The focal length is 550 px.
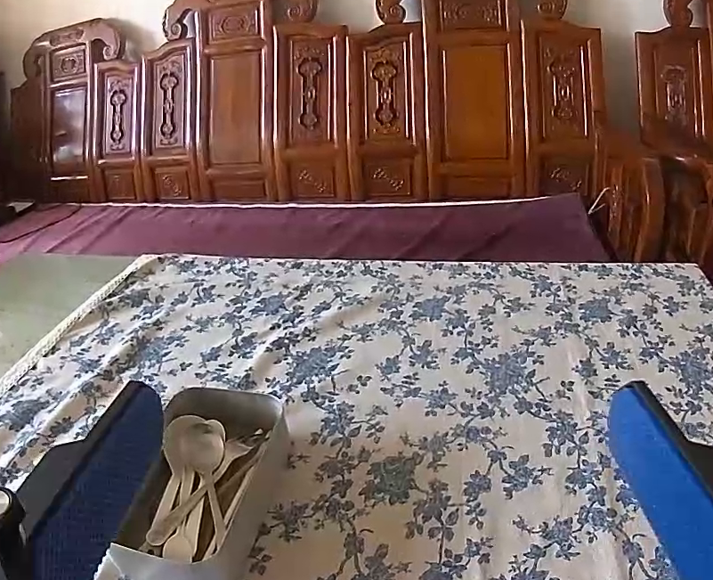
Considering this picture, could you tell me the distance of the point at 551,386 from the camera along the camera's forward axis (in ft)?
1.892

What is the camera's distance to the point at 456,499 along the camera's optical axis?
1.502ft

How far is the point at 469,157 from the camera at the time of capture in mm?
1419

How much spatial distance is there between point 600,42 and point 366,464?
1267 mm

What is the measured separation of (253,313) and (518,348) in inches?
14.74

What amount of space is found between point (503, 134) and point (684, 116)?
1.688 ft

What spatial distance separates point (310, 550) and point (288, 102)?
1.335 meters

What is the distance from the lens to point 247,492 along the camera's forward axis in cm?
42.5

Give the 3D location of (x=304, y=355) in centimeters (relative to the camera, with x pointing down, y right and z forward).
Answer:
(8.3, -6.5, 68.1)

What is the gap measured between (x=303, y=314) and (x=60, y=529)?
2.288 feet

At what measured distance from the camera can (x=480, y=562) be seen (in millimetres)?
395

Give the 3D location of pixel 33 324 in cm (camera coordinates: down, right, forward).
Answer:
(6.8, -53.3, 79.3)

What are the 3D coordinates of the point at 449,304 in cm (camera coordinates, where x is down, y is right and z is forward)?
(2.1, 13.0, 75.9)

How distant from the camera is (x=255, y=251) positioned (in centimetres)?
125.2

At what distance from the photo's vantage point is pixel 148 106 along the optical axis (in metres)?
1.641

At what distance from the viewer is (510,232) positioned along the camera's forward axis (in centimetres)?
120.6

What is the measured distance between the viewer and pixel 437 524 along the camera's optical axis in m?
0.435

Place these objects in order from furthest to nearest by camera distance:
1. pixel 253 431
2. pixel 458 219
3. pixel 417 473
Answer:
pixel 458 219 → pixel 253 431 → pixel 417 473

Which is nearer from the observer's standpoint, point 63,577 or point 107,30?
point 63,577

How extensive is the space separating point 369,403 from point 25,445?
1.334ft

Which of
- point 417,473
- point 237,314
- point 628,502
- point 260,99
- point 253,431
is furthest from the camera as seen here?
point 260,99

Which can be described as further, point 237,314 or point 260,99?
point 260,99

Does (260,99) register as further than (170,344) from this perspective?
Yes
